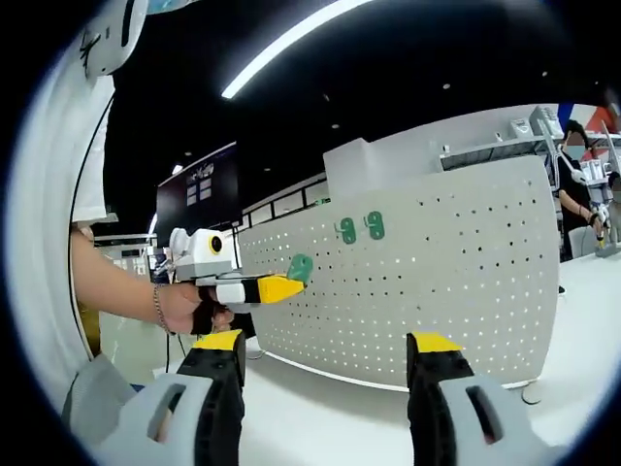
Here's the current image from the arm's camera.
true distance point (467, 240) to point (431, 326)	142 mm
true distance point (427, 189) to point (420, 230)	61 mm
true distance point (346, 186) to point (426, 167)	1201 mm
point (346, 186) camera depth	2974 mm
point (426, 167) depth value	2382 mm
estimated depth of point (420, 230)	276 mm
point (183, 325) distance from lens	216 mm
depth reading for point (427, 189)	265 mm
